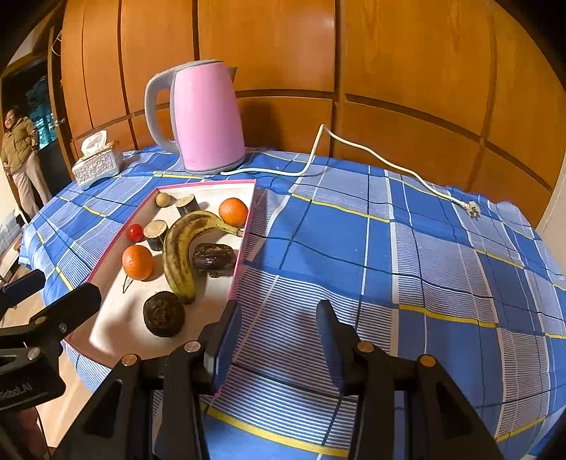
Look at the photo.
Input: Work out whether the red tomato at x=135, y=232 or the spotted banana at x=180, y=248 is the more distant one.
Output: red tomato
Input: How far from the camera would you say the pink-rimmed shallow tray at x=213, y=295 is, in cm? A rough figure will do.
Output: 21
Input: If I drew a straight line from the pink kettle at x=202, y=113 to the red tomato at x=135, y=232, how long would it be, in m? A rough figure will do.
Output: 0.25
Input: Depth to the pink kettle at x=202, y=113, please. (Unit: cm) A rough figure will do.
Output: 33
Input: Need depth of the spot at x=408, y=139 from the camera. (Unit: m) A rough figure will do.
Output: 0.40
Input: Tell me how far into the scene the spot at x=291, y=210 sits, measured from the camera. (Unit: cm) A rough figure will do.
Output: 32
